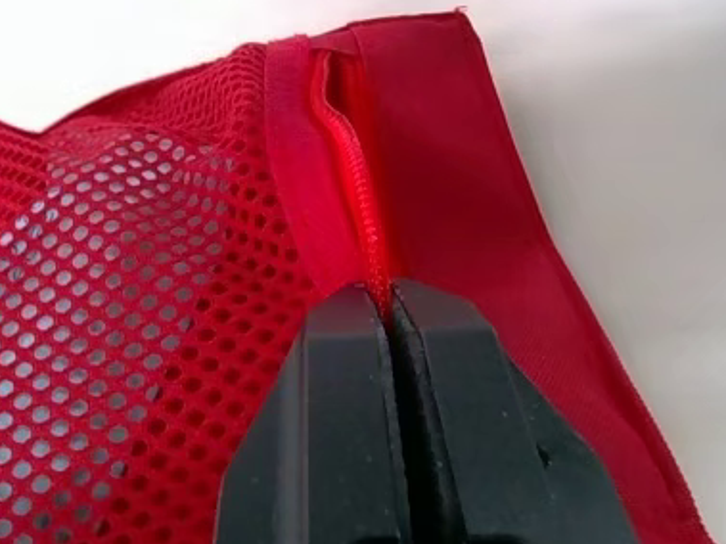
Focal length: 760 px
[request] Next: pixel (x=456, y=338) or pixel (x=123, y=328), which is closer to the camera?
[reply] pixel (x=456, y=338)
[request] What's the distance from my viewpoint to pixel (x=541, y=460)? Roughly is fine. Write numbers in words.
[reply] sixty-five millimetres
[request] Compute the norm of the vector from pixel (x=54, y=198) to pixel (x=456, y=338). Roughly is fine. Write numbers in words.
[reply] one hundred eight millimetres
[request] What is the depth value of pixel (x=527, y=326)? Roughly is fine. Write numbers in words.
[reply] one hundred thirty-eight millimetres
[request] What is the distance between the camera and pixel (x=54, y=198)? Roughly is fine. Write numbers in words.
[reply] one hundred fifty-two millimetres
